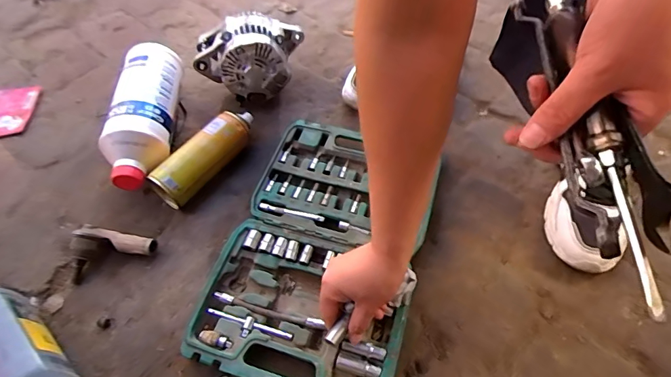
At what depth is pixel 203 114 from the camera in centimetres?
77.1

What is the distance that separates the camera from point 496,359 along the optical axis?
0.499 meters

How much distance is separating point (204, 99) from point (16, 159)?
1.099 ft

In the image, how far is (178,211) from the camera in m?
0.643

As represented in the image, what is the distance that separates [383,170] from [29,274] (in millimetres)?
563

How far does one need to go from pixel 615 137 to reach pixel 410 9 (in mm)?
147

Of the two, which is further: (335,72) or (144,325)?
(335,72)

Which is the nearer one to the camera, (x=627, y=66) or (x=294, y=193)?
(x=627, y=66)

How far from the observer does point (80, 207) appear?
0.664 m

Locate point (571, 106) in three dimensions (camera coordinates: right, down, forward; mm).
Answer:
(141, -49, 254)

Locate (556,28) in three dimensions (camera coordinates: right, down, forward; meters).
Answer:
(0.147, -0.106, 0.283)

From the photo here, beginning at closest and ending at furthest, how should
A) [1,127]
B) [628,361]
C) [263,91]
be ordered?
[628,361] < [263,91] < [1,127]

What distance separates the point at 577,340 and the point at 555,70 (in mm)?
369

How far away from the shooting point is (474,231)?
59.7 centimetres

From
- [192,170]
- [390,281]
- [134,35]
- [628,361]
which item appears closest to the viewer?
[390,281]

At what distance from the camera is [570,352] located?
499 millimetres

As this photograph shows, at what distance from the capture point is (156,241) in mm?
616

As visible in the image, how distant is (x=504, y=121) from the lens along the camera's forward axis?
2.313 feet

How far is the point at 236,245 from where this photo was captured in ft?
1.921

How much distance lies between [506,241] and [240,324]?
0.368 meters

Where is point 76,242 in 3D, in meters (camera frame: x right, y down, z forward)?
(-0.368, 0.076, 0.603)

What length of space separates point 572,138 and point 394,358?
0.325m

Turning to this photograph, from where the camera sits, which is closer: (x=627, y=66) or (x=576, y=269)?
(x=627, y=66)
